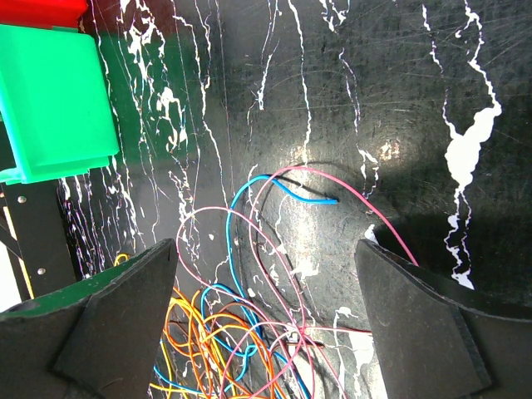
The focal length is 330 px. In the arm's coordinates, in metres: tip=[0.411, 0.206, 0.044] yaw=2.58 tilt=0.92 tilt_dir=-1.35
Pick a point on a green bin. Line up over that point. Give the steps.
Green bin: at (54, 101)
Going straight down, the gripper lands at: (306, 228)
Offset right in the picture ≈ -0.210 m
Offset up in the picture ≈ 0.069 m
Picture right, in the arm's axes = (cos(yaw), sin(yaw)) = (cos(2.58), sin(2.58)) = (-0.846, 0.533)
Picture up, in the arm's axes = (-sin(yaw), cos(yaw)) = (-0.533, -0.846)
Move = offset right × picture right + offset up × picture up = -0.210 × (-0.846, 0.533) + 0.069 × (-0.533, -0.846) = (0.141, -0.170) m
New position = tip + move = (0.411, 0.206) + (0.141, -0.170) = (0.552, 0.036) m
Distance to move = √(0.141² + (-0.170)²) = 0.221 m
Lined up to begin with (within 0.02 m)? 0.221 ≥ 0.02, so no
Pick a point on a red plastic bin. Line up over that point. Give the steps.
Red plastic bin: at (45, 14)
Going straight down, the gripper lands at: (306, 228)
Offset right in the picture ≈ -0.233 m
Offset up in the picture ≈ 0.137 m
Picture right, in the arm's axes = (cos(yaw), sin(yaw)) = (cos(2.58), sin(2.58)) = (-0.846, 0.533)
Picture up, in the arm's axes = (-sin(yaw), cos(yaw)) = (-0.533, -0.846)
Move = offset right × picture right + offset up × picture up = -0.233 × (-0.846, 0.533) + 0.137 × (-0.533, -0.846) = (0.124, -0.240) m
New position = tip + move = (0.411, 0.206) + (0.124, -0.240) = (0.535, -0.034) m
Distance to move = √(0.124² + (-0.240)²) = 0.270 m
Lined up to begin with (within 0.02 m)? 0.270 ≥ 0.02, so no
